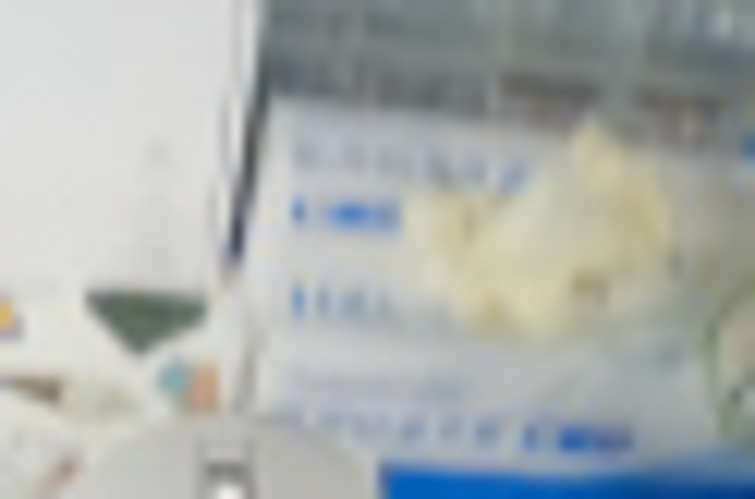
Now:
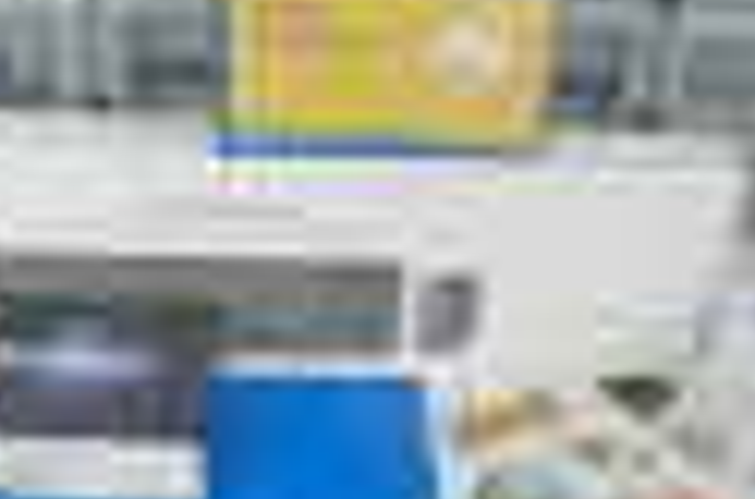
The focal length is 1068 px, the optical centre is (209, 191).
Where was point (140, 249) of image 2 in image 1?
out of view
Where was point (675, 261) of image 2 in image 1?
[160, 121]
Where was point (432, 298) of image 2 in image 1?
out of view
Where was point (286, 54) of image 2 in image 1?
out of view
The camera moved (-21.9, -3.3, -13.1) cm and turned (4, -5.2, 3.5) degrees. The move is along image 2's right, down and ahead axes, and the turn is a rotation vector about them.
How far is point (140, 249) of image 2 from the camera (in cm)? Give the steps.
Same point in image 1: out of view, so can't triangulate
Estimated depth ≈ 52.2 cm
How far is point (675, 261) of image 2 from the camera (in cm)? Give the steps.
Same point in image 1: (160, 121)
Lens distortion: too large to triangulate
Estimated depth ≈ 50.4 cm
